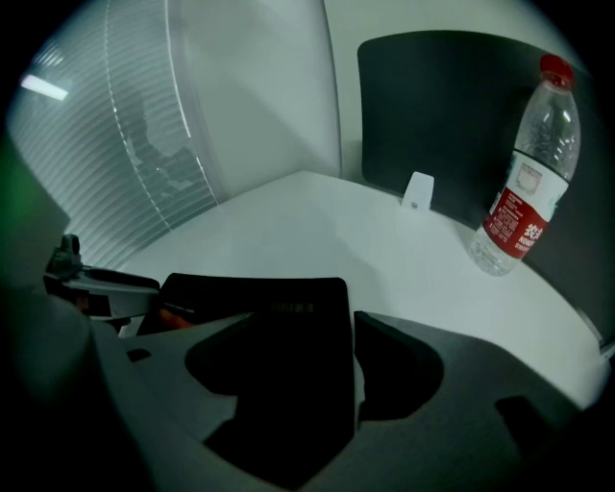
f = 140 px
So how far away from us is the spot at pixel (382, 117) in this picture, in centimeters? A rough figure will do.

Looks like 16cm.

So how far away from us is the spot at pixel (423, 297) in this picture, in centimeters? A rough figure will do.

Looks like 11cm.

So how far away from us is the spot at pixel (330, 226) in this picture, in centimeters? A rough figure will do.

Looks like 20cm.

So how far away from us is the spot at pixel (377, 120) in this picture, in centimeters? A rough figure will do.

Looks like 17cm.

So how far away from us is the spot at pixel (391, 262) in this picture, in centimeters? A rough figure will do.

Looks like 14cm.

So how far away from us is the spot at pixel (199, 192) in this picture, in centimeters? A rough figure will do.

Looks like 32cm.

